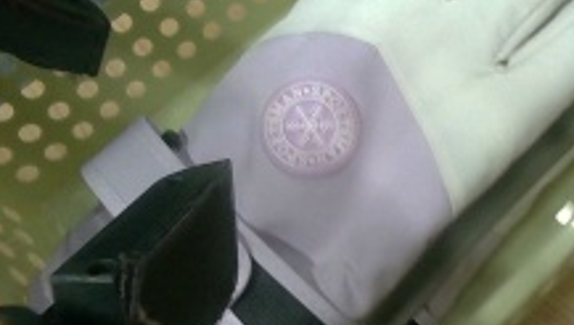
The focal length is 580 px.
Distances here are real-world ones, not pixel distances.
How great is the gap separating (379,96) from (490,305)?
0.077 metres

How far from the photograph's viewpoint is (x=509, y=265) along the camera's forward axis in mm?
204

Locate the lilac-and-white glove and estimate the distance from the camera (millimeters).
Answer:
[390, 120], 176 millimeters

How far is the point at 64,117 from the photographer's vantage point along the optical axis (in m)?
0.269

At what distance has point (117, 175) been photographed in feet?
0.621

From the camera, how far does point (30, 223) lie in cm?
27.5

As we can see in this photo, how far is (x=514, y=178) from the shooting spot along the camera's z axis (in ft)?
0.612

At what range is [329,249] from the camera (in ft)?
0.568

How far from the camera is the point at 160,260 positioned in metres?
0.067

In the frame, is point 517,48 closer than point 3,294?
Yes

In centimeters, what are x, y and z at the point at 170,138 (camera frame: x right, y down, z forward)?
(-3.7, -0.8, 20.0)

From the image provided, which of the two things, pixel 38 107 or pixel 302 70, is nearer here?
pixel 302 70

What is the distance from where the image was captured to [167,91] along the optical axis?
293 mm

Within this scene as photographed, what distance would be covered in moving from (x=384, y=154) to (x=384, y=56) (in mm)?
32

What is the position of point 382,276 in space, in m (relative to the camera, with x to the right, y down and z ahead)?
(0.028, 0.033, 0.164)

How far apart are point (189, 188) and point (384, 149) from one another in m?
0.105

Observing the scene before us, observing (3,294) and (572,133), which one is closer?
(572,133)

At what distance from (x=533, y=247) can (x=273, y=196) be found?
0.102 m
